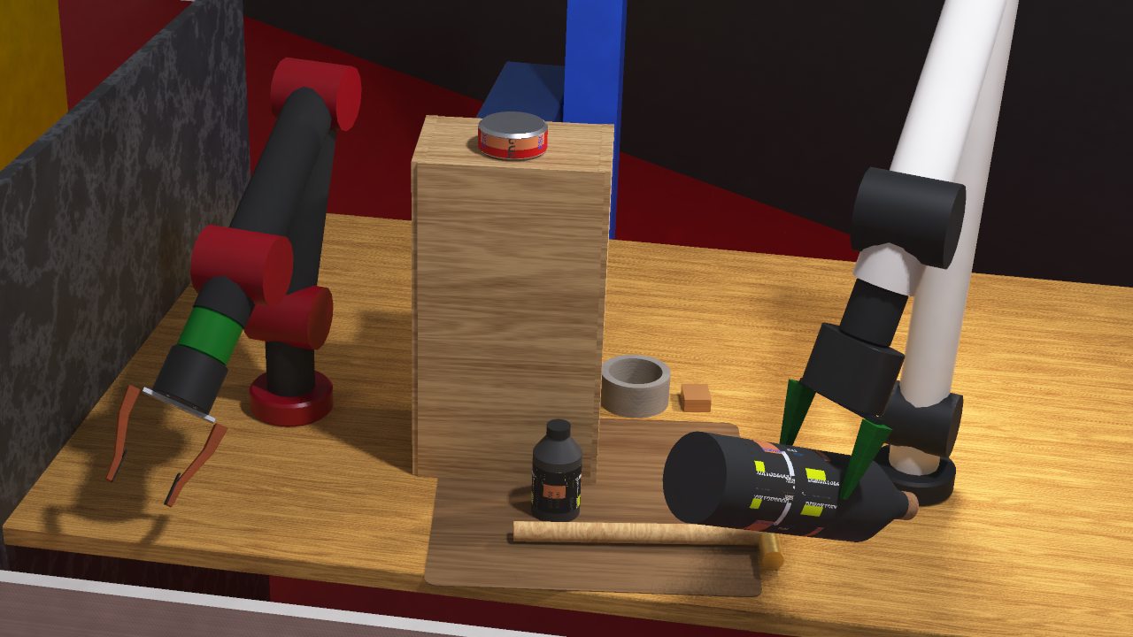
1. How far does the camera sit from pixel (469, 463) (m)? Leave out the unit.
2.37
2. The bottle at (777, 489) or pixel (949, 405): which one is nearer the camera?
bottle at (777, 489)
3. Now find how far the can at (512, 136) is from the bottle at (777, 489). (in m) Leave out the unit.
0.64
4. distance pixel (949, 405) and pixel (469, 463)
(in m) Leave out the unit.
0.62
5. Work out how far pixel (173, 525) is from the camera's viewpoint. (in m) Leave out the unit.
2.26
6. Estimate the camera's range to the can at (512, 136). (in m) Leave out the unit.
2.18
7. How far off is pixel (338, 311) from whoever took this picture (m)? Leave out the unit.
2.80
